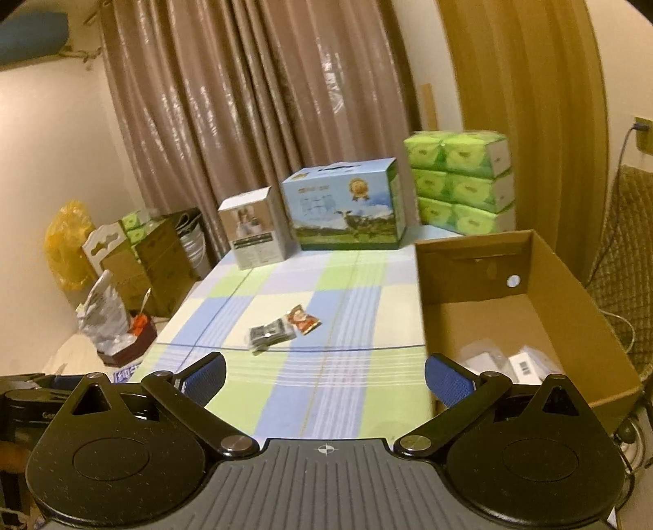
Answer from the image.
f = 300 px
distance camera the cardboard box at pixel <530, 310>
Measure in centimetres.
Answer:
45.4 centimetres
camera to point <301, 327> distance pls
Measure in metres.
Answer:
0.569 metres
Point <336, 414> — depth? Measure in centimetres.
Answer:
39.8 centimetres
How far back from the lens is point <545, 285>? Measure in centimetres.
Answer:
39.8 centimetres
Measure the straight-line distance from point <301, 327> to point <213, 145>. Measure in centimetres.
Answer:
149.4 centimetres
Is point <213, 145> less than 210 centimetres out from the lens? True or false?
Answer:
true
